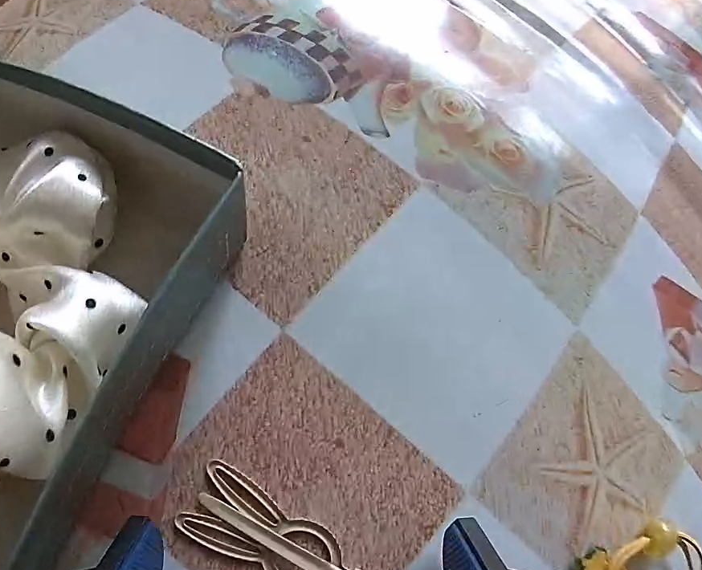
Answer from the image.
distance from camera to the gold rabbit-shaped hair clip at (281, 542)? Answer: Around 0.108 m.
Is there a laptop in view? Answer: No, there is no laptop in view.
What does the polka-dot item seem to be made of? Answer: It seems to be made of shiny, satin-like fabric.
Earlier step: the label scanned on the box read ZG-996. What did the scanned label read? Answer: The scanned label read ZG-996.
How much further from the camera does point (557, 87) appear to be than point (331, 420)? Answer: Around 0.060 m.
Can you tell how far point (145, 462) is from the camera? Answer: Around 0.111 m.
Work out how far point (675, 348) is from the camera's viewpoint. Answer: Around 0.154 m.
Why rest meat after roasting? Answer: Resting lets the meat hold on to more of its juices when it is cut.
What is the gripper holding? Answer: The gripper doesn't appear to be holding anything.
